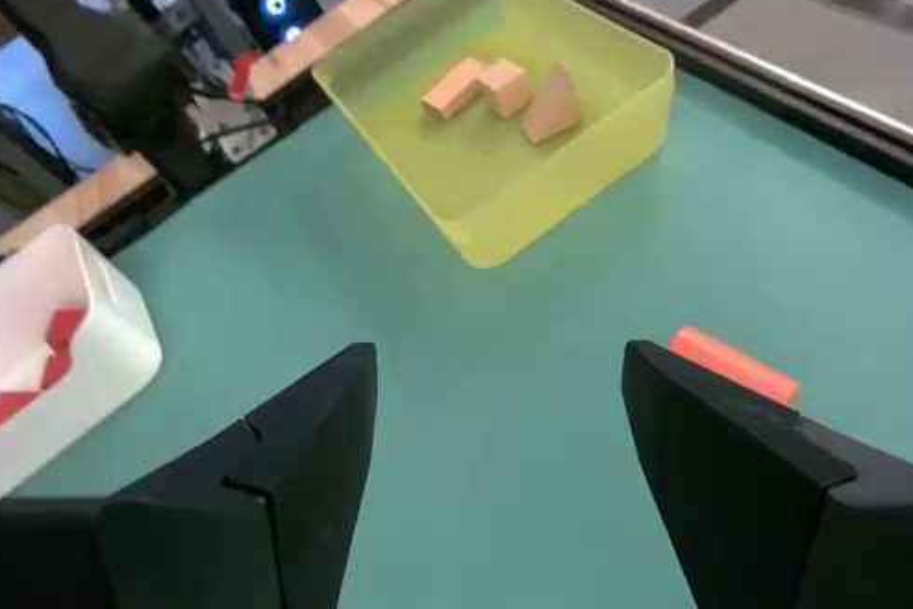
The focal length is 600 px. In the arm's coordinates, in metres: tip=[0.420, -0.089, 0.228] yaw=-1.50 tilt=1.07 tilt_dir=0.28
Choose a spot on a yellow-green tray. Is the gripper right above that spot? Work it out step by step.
Yellow-green tray: at (563, 184)
Going straight down, the gripper lands at: (659, 601)
Gap right in the picture ≈ -0.007 m
Gap up in the picture ≈ 0.234 m
Picture right, in the arm's axes = (cos(yaw), sin(yaw)) = (cos(-1.50), sin(-1.50)) = (0.071, -0.997)
Picture up, in the arm's axes = (-sin(yaw), cos(yaw)) = (0.997, 0.071)
Move = gap right * picture right + gap up * picture up = -0.007 * (0.071, -0.997) + 0.234 * (0.997, 0.071) = (0.233, 0.024) m
Goal = tip + move = (0.420, -0.089) + (0.233, 0.024) = (0.653, -0.065) m
Distance to move = sqrt(0.233^2 + 0.024^2) = 0.234 m
Lined up (within 0.02 m)? 0.234 >= 0.02, so no
